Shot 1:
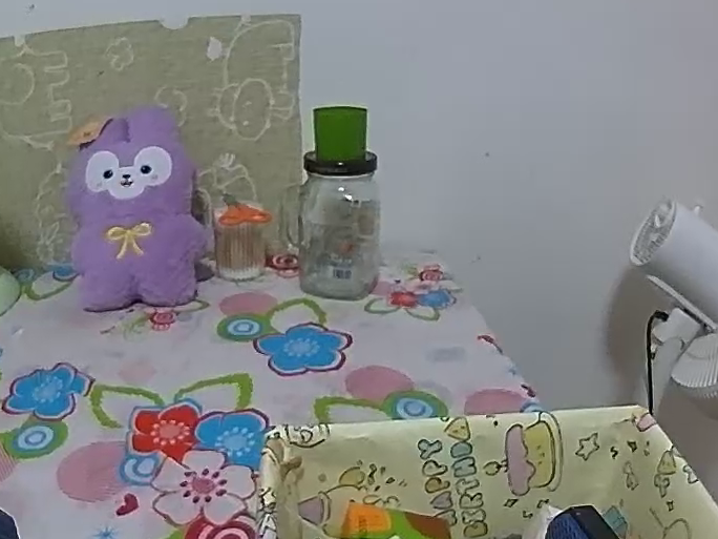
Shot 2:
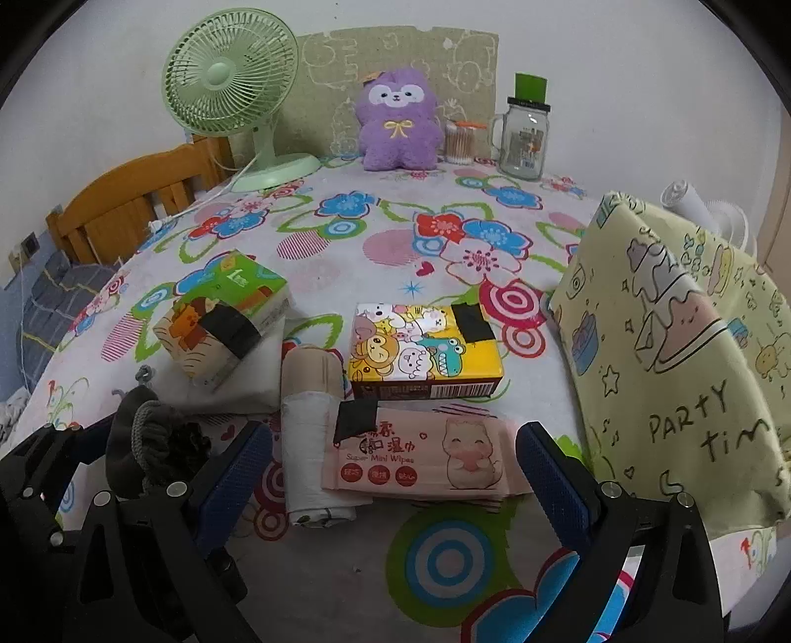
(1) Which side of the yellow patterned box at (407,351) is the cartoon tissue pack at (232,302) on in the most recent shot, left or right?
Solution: left
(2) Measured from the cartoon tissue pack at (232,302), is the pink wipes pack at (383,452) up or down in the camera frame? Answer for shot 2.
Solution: down
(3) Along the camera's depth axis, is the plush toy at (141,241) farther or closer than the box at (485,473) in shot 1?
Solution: farther
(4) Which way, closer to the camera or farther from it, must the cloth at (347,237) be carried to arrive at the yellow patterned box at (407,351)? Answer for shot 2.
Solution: closer
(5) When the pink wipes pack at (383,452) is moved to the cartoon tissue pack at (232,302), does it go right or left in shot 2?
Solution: left
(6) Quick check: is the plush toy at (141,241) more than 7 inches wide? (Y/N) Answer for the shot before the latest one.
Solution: N
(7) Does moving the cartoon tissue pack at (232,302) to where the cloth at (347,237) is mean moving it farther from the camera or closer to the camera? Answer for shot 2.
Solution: farther
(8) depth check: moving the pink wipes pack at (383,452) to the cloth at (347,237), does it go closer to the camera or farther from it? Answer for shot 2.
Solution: farther
